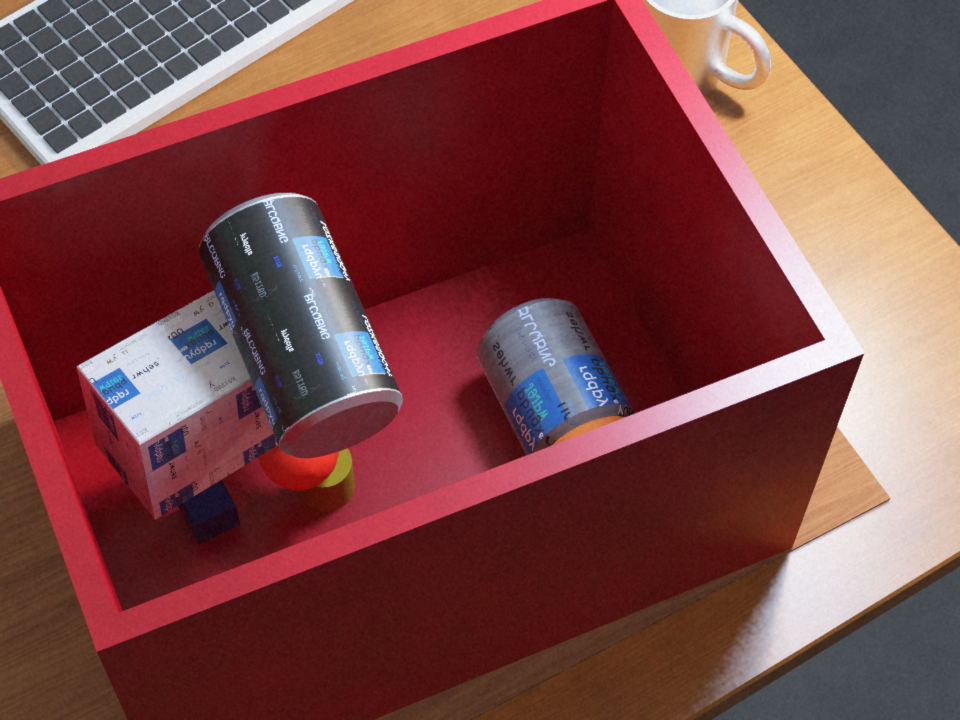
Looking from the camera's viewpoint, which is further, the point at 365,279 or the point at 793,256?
the point at 365,279

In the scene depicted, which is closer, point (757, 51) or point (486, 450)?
point (486, 450)

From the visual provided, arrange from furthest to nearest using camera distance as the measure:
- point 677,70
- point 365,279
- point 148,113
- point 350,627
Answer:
1. point 148,113
2. point 365,279
3. point 677,70
4. point 350,627

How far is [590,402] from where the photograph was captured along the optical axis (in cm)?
103.5

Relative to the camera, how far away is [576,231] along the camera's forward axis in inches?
46.13

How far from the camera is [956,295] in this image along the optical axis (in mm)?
1159

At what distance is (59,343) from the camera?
1.04m

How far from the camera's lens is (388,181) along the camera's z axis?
104.1 centimetres

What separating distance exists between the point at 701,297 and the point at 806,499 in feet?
0.41

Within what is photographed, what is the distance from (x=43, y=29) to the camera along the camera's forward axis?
4.066ft

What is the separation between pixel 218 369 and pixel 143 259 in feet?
0.32

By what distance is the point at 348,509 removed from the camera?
107.3 centimetres

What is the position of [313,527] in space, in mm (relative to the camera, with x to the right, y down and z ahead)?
(-96, 97, 1067)

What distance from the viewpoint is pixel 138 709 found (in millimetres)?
866

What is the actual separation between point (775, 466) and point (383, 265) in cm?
28.7

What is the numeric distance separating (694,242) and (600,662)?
24.0cm

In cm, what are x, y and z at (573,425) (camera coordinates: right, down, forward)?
(5.2, 3.7, 103.3)
